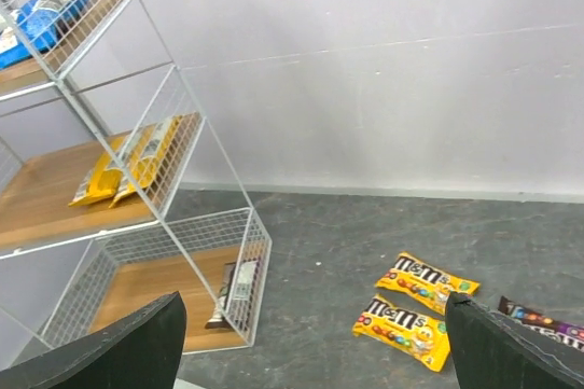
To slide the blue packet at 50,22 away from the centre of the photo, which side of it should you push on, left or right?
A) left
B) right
B)
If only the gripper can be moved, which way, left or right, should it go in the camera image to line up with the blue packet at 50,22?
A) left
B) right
A)
